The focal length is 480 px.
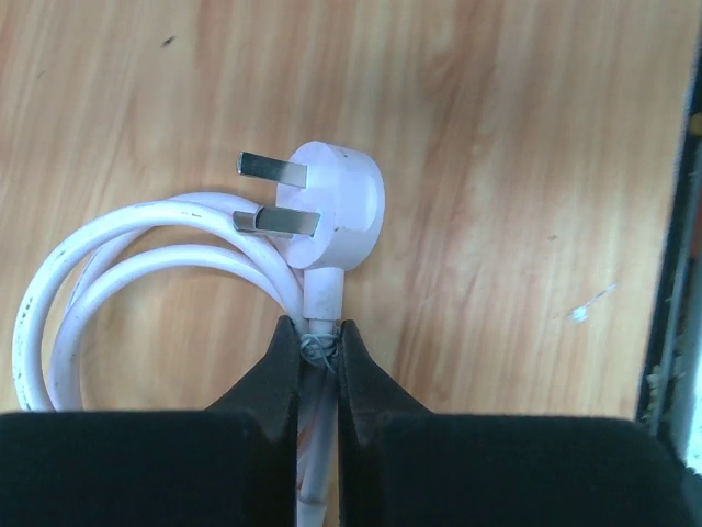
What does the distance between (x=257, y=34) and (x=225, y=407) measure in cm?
14.3

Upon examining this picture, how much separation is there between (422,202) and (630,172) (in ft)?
0.201

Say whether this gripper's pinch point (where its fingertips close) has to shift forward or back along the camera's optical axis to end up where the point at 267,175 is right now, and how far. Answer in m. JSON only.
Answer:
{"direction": "back", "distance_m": 0.021}

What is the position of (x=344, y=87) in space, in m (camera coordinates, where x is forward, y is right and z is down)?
(0.163, -0.002, -0.061)

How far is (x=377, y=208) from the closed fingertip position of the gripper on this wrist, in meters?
0.043

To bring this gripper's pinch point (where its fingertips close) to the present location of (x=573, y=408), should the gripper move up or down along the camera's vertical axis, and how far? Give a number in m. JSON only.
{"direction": "down", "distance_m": 0.022}

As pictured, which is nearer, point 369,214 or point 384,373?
point 384,373

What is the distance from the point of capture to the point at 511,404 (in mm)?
143

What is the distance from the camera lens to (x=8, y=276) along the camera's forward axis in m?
0.180

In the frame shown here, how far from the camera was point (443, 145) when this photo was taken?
0.509 feet

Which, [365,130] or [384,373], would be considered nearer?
[384,373]

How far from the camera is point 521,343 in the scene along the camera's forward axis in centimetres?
14.5

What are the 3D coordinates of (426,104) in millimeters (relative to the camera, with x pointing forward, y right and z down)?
(158, 25, -52)

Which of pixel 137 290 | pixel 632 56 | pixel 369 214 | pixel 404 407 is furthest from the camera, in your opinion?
pixel 137 290

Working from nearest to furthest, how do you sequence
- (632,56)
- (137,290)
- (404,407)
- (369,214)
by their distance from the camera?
(404,407) → (369,214) → (632,56) → (137,290)

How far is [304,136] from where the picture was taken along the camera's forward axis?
0.164 metres

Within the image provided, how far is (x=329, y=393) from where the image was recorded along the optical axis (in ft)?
0.423

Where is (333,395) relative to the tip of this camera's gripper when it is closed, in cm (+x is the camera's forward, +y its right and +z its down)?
(-1.9, 0.4, 1.6)

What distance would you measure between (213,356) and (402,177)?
88mm

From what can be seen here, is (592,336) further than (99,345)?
No

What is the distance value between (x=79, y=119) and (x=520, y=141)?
16.4 centimetres

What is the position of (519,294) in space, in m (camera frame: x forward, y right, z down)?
(0.146, 0.051, 0.010)

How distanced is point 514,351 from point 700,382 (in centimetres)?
5.0

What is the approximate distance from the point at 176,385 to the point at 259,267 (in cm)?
5.7

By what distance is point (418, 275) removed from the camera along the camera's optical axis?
15.2cm

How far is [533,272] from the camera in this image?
0.146 m

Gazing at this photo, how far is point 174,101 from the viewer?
0.573 feet
